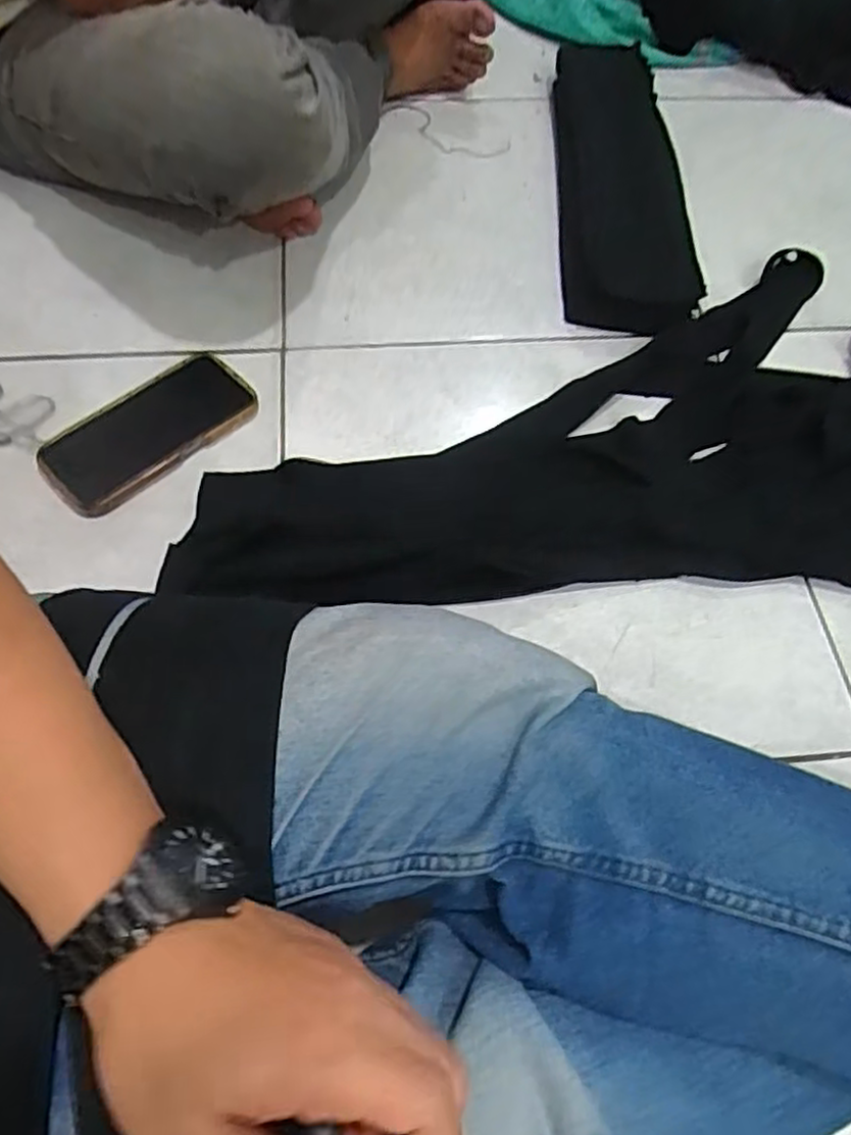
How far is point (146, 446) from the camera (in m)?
0.568
